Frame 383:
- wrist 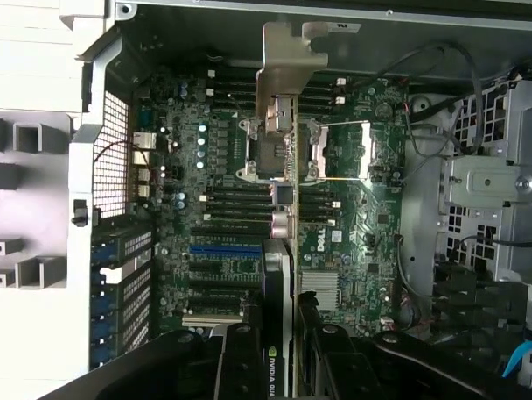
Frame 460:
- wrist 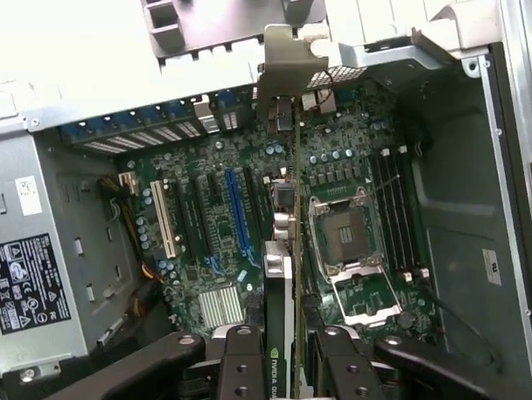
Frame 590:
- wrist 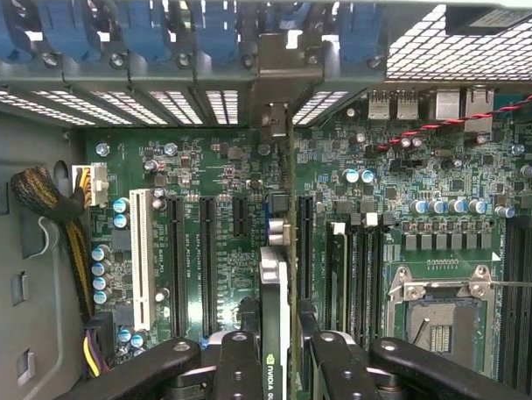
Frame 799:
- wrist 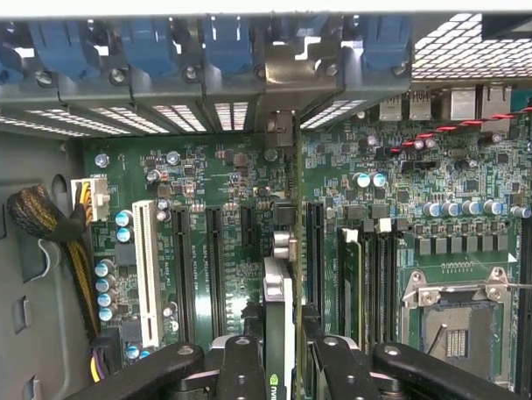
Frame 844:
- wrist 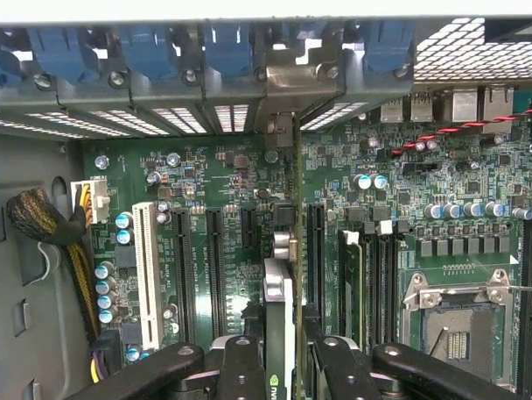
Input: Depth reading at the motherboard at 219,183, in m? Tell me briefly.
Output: About 0.209 m from the camera.
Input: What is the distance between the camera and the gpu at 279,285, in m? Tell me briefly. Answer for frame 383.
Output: Roughly 0.142 m.
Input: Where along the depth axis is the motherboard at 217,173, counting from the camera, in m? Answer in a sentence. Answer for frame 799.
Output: That's 0.210 m.
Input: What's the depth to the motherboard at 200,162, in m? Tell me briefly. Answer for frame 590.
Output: Around 0.218 m.
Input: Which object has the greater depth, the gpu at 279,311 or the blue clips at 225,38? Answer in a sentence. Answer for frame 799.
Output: It's the gpu.
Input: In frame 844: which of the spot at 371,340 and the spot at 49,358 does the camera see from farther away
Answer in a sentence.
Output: That's the spot at 371,340.
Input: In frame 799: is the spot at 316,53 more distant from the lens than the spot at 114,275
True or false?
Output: False.
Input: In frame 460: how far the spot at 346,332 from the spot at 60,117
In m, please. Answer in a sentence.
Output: It comes to 0.230 m.
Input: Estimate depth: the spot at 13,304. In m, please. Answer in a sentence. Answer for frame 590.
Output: It's roughly 0.154 m from the lens.
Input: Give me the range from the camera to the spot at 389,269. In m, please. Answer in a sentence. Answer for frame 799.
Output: I'd estimate 0.221 m.
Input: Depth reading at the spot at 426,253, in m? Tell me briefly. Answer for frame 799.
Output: About 0.219 m from the camera.
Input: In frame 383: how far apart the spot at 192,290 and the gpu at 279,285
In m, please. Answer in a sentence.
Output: They're about 0.282 m apart.
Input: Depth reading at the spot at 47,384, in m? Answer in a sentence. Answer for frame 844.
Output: I'd say 0.167 m.
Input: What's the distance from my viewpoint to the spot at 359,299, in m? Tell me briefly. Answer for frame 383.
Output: 0.409 m, roughly.
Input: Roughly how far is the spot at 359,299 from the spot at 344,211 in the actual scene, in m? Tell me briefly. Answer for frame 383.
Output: Best guess: 0.106 m.
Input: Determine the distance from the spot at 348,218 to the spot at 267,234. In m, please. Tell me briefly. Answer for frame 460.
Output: roughly 0.096 m
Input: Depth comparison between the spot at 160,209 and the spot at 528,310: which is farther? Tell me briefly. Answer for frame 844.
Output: Farther: the spot at 528,310
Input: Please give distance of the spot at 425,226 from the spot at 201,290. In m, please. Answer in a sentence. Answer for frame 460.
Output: My estimate is 0.268 m.
